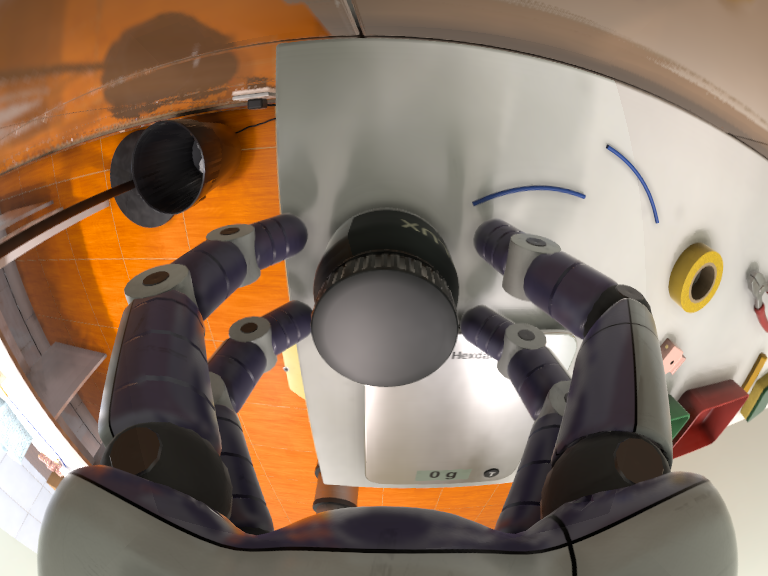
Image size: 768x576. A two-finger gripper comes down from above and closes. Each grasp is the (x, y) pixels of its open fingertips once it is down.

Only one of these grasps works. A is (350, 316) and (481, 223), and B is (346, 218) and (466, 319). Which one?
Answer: B

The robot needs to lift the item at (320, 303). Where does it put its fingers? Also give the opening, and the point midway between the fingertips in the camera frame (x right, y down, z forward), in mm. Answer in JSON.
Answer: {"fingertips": [[304, 290], [470, 297]], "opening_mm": 90, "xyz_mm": [2, 3, 177]}

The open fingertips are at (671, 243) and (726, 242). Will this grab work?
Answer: No

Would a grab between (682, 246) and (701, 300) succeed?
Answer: Yes

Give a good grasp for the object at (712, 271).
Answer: [[670, 312], [713, 236]]

